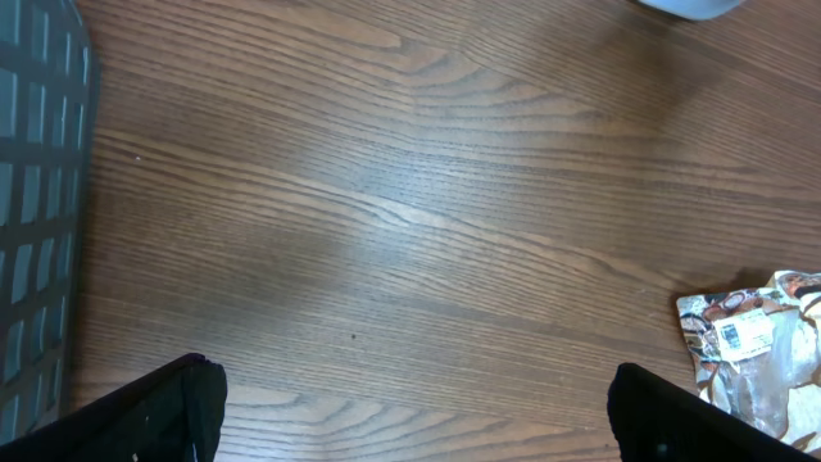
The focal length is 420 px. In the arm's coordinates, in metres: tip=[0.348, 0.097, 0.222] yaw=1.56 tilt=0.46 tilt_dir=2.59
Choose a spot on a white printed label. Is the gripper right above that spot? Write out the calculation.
White printed label: pixel (745, 329)
Where the gripper would land: (337, 255)
Error right in the picture ≈ 0.365 m
Error up in the picture ≈ -0.070 m
Picture right, in the arm's axes = (cos(yaw), sin(yaw)) = (cos(1.56), sin(1.56)) = (0.011, 1.000)
Picture up, in the arm's axes = (-sin(yaw), cos(yaw)) = (-1.000, 0.011)
Move = error right * picture right + error up * picture up = 0.365 * (0.011, 1.000) + (-0.070) * (-1.000, 0.011) = (0.074, 0.364) m
New position = tip + move = (0.348, 0.097) + (0.074, 0.364) = (0.422, 0.461) m
Distance to move = sqrt(0.074^2 + 0.364^2) = 0.371 m
Lined up (within 0.02 m)? 0.371 >= 0.02, so no
